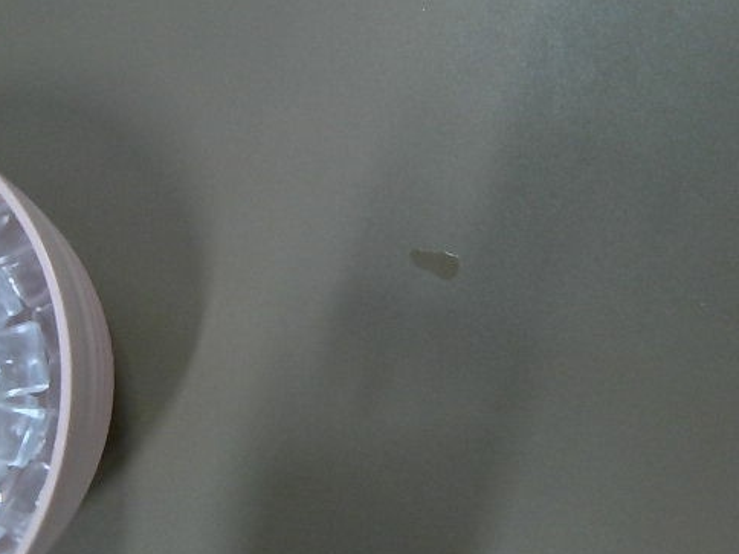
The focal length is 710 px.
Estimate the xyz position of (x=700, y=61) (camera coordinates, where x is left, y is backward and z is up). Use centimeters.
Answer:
(-13.9, -30.3, 9.1)

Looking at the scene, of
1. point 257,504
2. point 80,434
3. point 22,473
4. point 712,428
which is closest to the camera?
point 80,434

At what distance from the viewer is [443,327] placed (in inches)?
11.98

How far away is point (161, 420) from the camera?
316mm

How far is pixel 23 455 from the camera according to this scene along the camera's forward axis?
261 mm

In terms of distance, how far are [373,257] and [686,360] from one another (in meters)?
0.14

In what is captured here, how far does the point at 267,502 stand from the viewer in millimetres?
305

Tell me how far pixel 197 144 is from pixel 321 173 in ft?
0.20

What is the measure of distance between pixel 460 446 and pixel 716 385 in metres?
0.10

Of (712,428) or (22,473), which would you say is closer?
(22,473)

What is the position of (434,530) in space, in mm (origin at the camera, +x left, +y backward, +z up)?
(-27, -294, -106)

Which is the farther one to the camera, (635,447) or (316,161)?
(316,161)

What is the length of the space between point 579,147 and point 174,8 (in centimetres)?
20.2

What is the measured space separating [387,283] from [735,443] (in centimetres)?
15.4

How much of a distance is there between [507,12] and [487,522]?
221 mm

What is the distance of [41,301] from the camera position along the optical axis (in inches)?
10.86

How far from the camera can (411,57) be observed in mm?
321

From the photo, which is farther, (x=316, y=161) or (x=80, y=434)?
(x=316, y=161)

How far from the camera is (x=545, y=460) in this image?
0.956 ft

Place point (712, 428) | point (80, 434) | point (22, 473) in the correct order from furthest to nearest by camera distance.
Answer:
1. point (712, 428)
2. point (22, 473)
3. point (80, 434)

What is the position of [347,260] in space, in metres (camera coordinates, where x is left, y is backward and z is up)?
(0.010, -0.314, 0.007)

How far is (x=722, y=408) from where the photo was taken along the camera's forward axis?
11.21 inches

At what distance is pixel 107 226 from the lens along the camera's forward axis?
1.089ft
